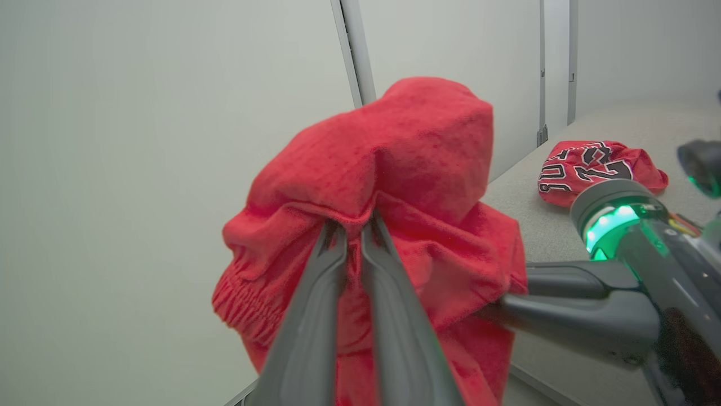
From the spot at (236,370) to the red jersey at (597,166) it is 32.1 inches.
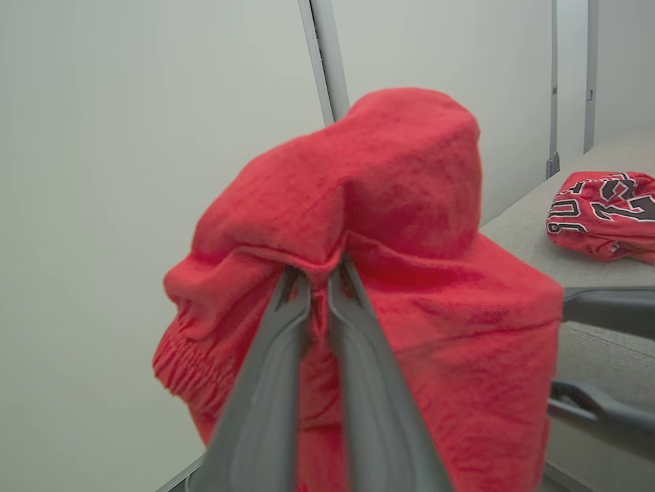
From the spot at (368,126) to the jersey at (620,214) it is 18.9 inches.
